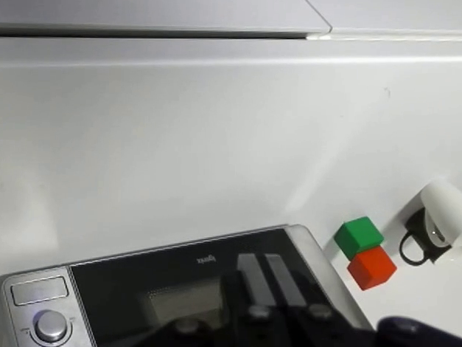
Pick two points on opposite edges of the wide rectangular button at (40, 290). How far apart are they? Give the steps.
Real span ~ 5.9 cm
Edges: (12, 296), (66, 285)
Span in pixels = sqrt((66 - 12)**2 + (296 - 285)**2) = 55 px
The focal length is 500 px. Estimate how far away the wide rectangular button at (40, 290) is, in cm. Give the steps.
Depth = focal length * real span / span in pixels = 500 * 5.9 / 55 = 53.6 cm
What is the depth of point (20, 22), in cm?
40.7
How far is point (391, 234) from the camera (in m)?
0.953
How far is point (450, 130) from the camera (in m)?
0.708
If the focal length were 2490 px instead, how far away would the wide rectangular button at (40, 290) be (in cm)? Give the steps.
Depth = focal length * real span / span in pixels = 2490 * 5.9 / 55 = 267.1 cm
